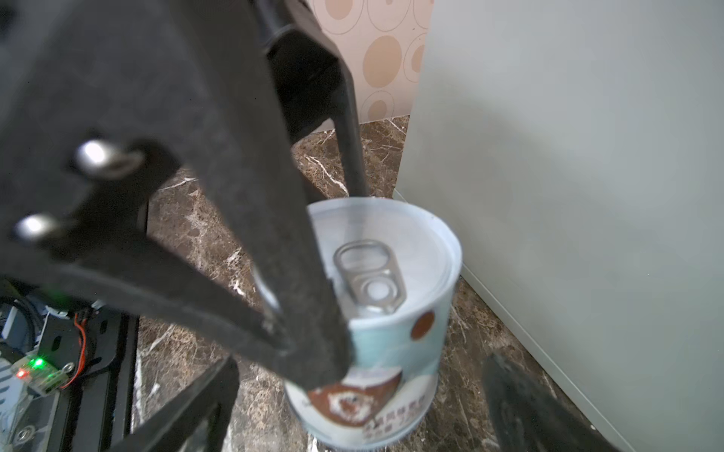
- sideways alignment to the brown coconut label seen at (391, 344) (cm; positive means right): 0.8
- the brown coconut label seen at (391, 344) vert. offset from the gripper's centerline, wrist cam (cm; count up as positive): 3.2
